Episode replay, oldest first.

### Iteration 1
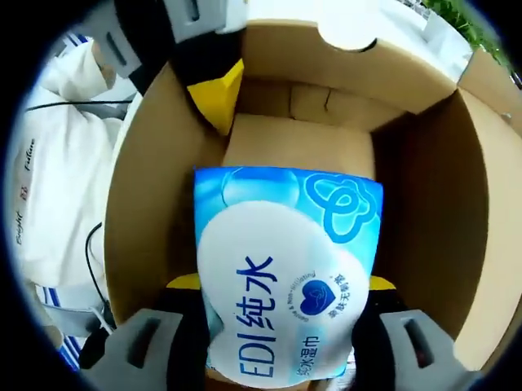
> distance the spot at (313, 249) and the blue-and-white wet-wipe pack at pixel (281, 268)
1.4 centimeters

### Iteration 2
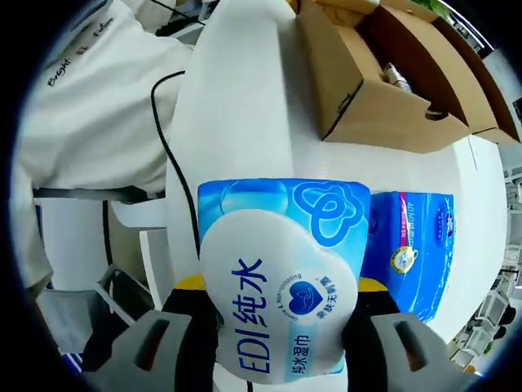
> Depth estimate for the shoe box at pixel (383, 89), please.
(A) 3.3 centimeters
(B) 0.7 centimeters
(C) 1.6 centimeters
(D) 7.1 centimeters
(D) 7.1 centimeters
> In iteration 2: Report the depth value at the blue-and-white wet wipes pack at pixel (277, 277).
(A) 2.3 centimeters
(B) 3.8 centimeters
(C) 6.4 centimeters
(C) 6.4 centimeters
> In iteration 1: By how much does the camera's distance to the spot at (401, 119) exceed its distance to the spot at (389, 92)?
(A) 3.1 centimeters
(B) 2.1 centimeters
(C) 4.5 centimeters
(B) 2.1 centimeters
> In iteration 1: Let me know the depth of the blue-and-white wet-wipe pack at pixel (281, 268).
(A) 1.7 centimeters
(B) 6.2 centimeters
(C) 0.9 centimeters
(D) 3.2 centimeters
(B) 6.2 centimeters
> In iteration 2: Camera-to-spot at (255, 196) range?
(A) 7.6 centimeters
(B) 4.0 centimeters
(A) 7.6 centimeters
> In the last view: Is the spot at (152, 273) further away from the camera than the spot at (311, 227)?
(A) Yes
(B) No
(A) Yes
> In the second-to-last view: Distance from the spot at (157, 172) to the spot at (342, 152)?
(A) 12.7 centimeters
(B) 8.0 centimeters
(A) 12.7 centimeters
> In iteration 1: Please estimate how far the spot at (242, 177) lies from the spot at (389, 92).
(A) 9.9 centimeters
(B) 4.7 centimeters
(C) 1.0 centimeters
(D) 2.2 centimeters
(A) 9.9 centimeters
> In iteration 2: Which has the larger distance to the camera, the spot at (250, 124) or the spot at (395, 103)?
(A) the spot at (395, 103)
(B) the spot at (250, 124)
(B) the spot at (250, 124)
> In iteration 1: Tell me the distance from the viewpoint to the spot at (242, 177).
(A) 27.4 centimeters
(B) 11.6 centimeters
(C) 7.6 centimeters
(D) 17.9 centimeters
(C) 7.6 centimeters
